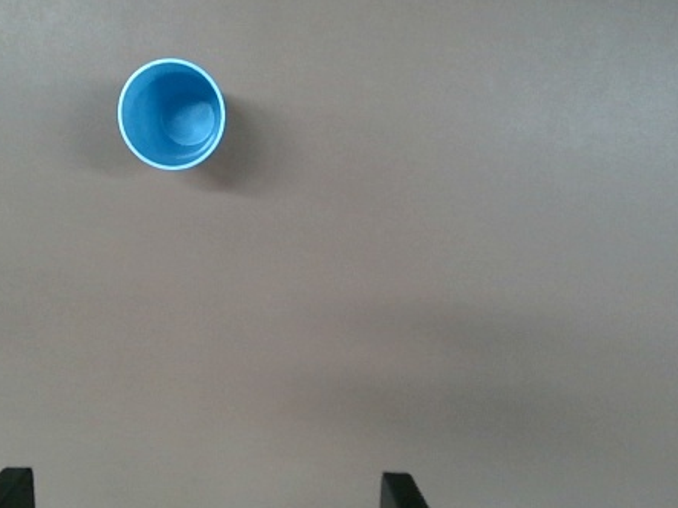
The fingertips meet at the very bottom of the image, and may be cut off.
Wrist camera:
Forward gap along the tool axis between gripper tips and the light-blue cup @ [172, 104]?
Options: 21 cm | 38 cm
38 cm
To aim at the light-blue cup @ [172, 104], must I shift up or down in what my camera sees?
Options: up | down
up
Give the lateral move that would center the gripper on the light-blue cup @ [172, 104].
Options: 6 cm right | 6 cm left
6 cm left
